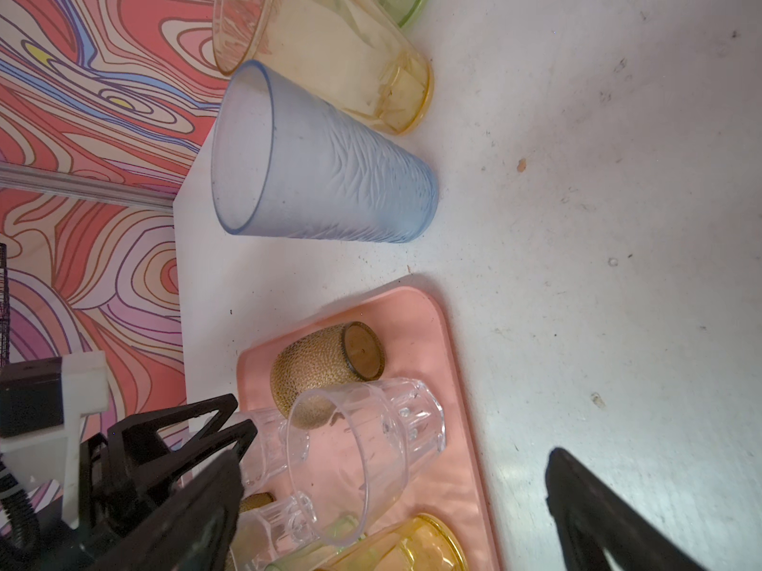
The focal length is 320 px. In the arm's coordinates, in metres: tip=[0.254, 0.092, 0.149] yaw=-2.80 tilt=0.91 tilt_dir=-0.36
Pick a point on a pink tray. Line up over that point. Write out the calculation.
Pink tray: pixel (404, 316)
Spot straight below the gripper: (543, 384)
Offset right in the image ~ -0.108 m
Offset up in the image ~ 0.037 m
Image right, in the arm's axes = (cos(yaw), sin(yaw)) = (cos(-2.80), sin(-2.80)) = (-0.942, -0.335)
Image up, in the arm's axes = (-sin(yaw), cos(yaw)) = (0.335, -0.942)
Move = offset right * image right + offset up * image up = -0.108 * (-0.942, -0.335) + 0.037 * (0.335, -0.942) = (0.114, 0.001) m
Goal = tip + move = (0.254, 0.092) + (0.114, 0.001) = (0.368, 0.093) m
Distance to move = sqrt(0.114**2 + 0.001**2) = 0.114 m
Lined up before moving (within 0.02 m)? 0.114 >= 0.02, so no
